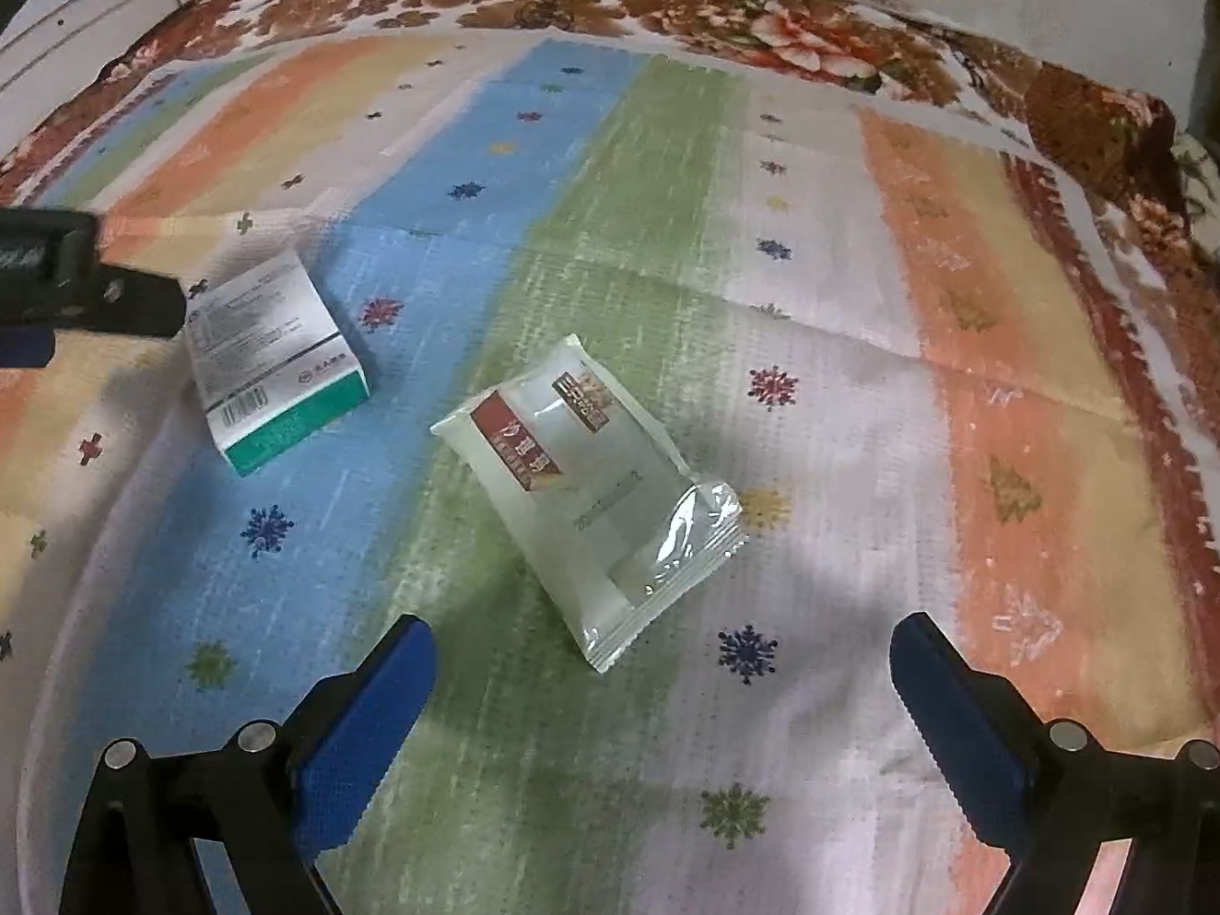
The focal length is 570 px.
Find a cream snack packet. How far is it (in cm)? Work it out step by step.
Location: (604, 507)
Endpoints: (523, 373), (676, 599)
Apparent size = √((676 − 523)² + (599 − 373)²) = 273 px
Actual size ≈ 9.8 cm
Depth = focal length × actual size ÷ apparent size = 570 × 9.8 ÷ 273 = 20.5 cm
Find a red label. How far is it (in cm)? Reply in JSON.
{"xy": [527, 461], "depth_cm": 19.1}
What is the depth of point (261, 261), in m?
0.255
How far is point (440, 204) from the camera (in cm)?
29.4
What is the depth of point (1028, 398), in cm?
28.6
